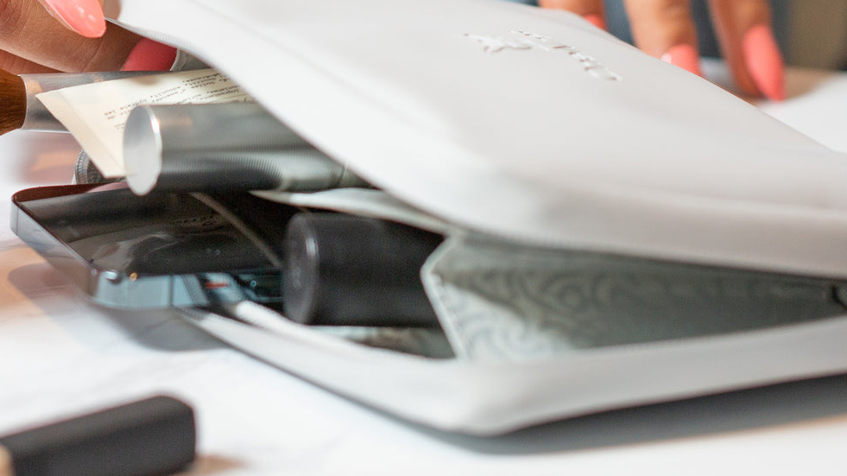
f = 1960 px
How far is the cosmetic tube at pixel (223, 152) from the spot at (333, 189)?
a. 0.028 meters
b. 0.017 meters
a
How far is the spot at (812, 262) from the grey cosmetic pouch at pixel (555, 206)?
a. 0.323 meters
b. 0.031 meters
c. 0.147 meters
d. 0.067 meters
d
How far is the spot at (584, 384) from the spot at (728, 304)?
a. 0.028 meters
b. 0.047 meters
b
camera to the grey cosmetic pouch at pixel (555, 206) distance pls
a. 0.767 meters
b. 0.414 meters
b
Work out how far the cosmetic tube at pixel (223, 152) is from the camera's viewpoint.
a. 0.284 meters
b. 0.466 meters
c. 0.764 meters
b
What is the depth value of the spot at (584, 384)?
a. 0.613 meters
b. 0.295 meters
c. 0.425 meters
c
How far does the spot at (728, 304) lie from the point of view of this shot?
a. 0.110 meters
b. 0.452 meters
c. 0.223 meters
b
